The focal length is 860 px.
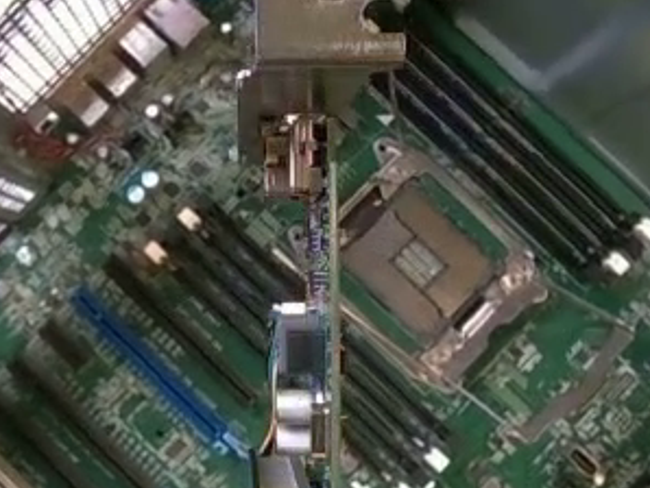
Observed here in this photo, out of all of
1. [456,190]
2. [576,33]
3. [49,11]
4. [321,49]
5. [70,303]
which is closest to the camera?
[321,49]

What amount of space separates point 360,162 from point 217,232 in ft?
0.237

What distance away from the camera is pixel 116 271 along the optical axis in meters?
0.376

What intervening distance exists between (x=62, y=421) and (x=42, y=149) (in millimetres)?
122

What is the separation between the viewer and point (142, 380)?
0.378 meters

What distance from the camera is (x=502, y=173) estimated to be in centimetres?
39.5

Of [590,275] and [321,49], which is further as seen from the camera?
[590,275]

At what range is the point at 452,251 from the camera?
39.2 centimetres

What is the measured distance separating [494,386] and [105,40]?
0.225 meters

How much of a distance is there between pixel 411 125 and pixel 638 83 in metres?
0.103

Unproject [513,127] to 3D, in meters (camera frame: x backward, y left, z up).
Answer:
(-0.399, -0.084, 0.053)

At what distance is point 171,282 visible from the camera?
383 millimetres

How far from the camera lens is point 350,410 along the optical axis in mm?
380

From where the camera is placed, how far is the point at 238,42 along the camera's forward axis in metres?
0.394

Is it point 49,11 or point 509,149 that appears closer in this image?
point 49,11

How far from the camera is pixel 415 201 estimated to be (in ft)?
1.287

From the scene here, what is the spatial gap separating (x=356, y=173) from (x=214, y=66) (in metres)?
0.081

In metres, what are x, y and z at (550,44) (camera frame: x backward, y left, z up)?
(-0.360, -0.090, 0.081)

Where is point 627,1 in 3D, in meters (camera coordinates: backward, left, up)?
(-0.278, -0.093, 0.076)

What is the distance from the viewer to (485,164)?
0.397 m

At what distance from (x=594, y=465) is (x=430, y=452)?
69 millimetres

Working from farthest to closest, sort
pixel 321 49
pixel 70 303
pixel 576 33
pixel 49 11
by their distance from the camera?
pixel 70 303 → pixel 576 33 → pixel 49 11 → pixel 321 49

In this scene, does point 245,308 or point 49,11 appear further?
point 245,308
